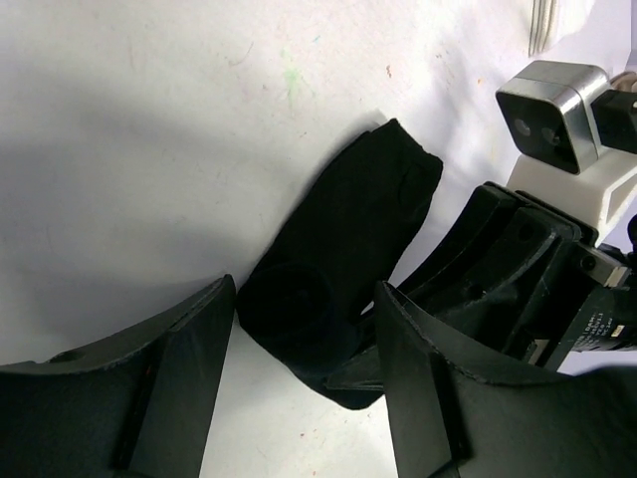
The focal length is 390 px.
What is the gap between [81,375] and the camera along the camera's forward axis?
0.185 feet

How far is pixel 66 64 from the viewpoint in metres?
0.10

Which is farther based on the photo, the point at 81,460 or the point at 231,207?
the point at 231,207

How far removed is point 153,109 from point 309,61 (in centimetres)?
6.7

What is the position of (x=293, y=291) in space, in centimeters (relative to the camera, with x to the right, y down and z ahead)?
(-1.0, 2.1, 16.3)

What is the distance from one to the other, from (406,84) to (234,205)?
0.12 m

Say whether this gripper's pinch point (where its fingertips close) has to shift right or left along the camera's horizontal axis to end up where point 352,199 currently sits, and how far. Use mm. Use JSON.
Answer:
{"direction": "right", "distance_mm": 23}

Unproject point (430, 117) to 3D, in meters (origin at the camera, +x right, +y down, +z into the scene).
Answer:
(0.067, -0.073, 0.229)

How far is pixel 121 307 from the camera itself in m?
0.12

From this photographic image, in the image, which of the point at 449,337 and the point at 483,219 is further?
the point at 483,219

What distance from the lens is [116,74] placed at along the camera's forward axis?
0.10 metres

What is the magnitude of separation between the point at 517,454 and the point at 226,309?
109 mm

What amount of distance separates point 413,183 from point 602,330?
0.12 m

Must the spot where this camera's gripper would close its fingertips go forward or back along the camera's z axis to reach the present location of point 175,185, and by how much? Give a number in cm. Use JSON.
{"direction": "back", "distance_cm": 2.2}

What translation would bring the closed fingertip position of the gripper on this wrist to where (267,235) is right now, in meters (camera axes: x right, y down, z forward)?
(-0.015, -0.020, 0.012)

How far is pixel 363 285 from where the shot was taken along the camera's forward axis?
8.06 inches

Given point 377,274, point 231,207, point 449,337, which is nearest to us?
point 449,337

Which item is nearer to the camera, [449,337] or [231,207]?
[449,337]

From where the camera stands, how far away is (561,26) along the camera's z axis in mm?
330

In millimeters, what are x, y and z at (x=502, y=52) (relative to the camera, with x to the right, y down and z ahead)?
(133, -136, 277)

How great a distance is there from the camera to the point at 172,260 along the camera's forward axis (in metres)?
0.13

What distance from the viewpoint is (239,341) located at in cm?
16.7

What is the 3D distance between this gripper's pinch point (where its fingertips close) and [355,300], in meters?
0.06

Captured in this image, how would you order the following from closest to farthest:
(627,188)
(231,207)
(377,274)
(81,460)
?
(81,460)
(231,207)
(627,188)
(377,274)

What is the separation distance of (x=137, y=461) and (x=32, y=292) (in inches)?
2.32

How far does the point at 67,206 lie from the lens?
10.6cm

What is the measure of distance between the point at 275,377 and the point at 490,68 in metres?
0.25
